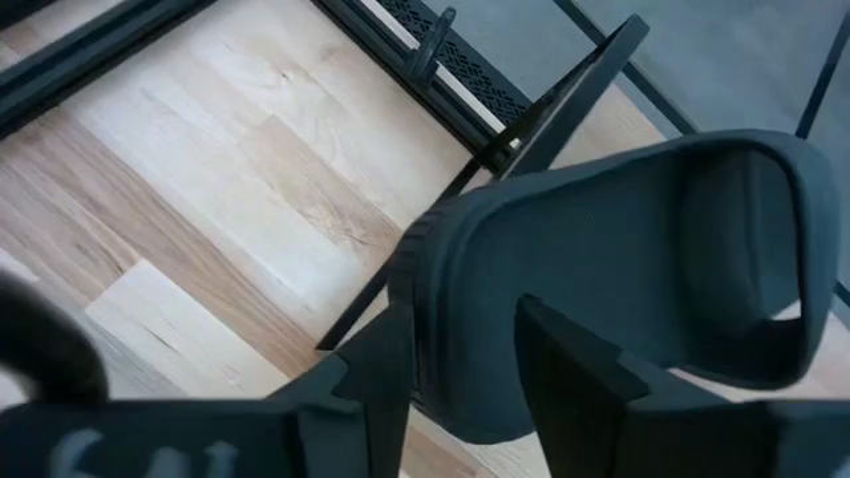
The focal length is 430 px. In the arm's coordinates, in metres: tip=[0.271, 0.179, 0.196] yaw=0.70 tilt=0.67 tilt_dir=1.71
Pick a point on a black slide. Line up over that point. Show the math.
Black slide: pixel (668, 239)
Going straight down, the gripper lands at: (325, 326)
Error right in the image ≈ 0.095 m
Error up in the image ≈ 0.031 m
Image right, in the arm's axes = (cos(yaw), sin(yaw)) = (cos(0.70), sin(0.70)) = (0.765, 0.644)
Image up, in the arm's axes = (-sin(yaw), cos(yaw)) = (-0.644, 0.765)
Move = error right * image right + error up * image up = 0.095 * (0.765, 0.644) + 0.031 * (-0.644, 0.765) = (0.053, 0.085) m
Goal = tip + move = (0.271, 0.179) + (0.053, 0.085) = (0.324, 0.264) m
Length of the move = sqrt(0.053^2 + 0.085^2) = 0.100 m
Already lined up (within 0.02 m)? 0.100 >= 0.02, so no
